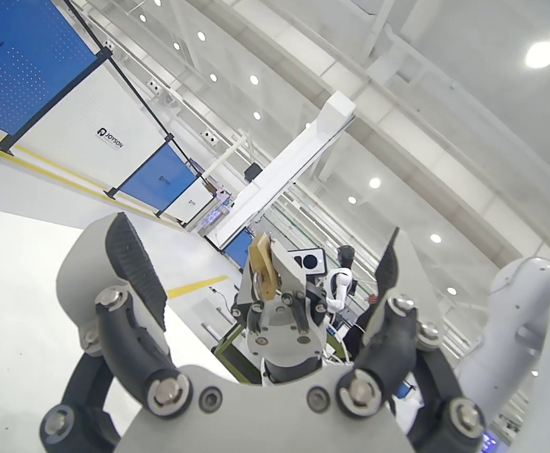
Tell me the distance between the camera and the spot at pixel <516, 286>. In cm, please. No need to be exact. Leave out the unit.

40

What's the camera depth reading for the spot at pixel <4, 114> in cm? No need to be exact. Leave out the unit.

166

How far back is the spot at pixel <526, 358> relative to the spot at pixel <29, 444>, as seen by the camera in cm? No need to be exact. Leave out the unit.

18

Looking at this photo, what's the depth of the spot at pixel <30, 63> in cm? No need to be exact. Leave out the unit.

157

